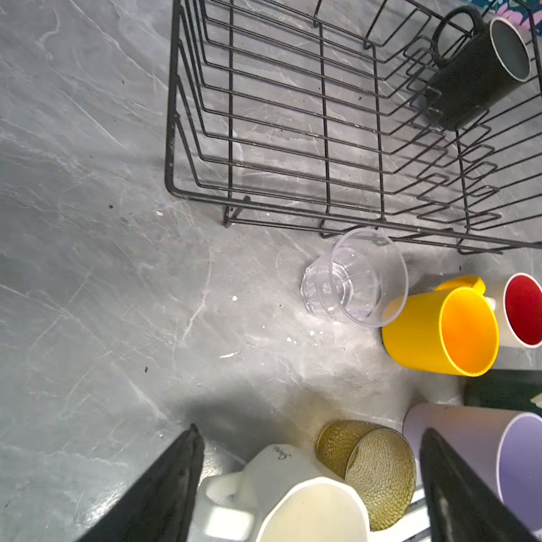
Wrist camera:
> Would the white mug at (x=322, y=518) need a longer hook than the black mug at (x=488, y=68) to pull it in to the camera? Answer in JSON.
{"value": "no"}
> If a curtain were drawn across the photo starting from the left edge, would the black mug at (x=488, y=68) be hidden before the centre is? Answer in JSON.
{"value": "no"}
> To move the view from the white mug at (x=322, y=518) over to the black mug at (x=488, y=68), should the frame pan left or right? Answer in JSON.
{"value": "right"}
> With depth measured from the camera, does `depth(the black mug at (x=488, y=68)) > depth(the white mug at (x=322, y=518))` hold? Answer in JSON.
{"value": "yes"}
